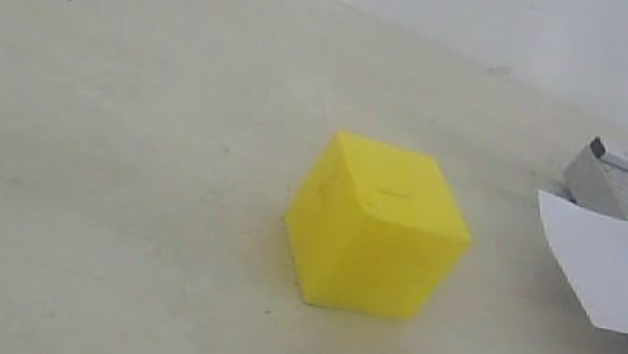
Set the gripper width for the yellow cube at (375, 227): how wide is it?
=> 0.089 m.
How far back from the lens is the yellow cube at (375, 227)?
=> 0.366 m.
